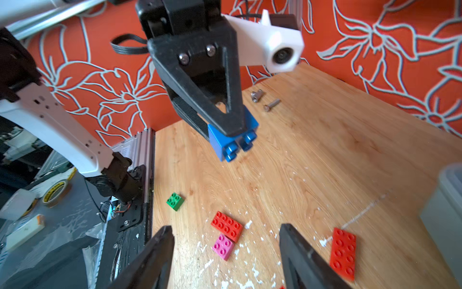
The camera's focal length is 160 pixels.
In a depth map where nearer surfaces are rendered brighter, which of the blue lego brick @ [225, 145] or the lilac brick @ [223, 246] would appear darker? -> The lilac brick
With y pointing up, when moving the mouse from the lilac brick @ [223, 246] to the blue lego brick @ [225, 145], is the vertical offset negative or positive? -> Positive
